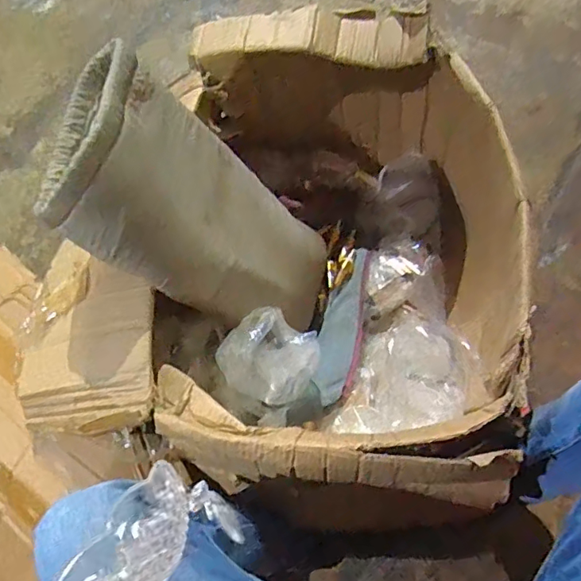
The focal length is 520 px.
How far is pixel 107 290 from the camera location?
0.726 metres

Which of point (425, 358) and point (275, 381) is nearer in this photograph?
point (275, 381)

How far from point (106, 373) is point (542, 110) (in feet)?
3.876

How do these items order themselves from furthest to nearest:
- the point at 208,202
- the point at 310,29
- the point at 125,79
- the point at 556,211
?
1. the point at 556,211
2. the point at 310,29
3. the point at 208,202
4. the point at 125,79

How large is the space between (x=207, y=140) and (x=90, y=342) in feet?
1.084

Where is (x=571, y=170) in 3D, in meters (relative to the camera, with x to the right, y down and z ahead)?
(0.620, -0.264, 1.140)

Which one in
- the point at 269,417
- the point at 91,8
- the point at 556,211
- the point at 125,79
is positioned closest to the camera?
the point at 125,79

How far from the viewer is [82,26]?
1654 mm

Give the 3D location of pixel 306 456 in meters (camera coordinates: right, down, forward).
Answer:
(0.018, 0.186, 0.580)

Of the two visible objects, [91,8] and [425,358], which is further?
[91,8]

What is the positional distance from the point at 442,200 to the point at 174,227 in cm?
61.4

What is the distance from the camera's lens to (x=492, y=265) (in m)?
0.864

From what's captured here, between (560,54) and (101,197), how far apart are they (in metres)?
1.162

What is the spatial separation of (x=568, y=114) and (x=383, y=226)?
61.0 cm

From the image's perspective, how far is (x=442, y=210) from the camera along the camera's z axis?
1.083 metres

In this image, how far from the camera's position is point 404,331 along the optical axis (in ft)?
3.165

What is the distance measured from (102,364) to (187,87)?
51.4 centimetres

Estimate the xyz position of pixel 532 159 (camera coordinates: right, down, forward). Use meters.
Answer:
(0.587, -0.317, 1.258)

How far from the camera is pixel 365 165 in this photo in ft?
3.606

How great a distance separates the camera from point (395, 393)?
77.7 cm

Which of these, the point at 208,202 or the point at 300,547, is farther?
the point at 300,547

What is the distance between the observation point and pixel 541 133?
1.263m

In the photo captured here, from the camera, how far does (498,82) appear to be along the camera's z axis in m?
1.325
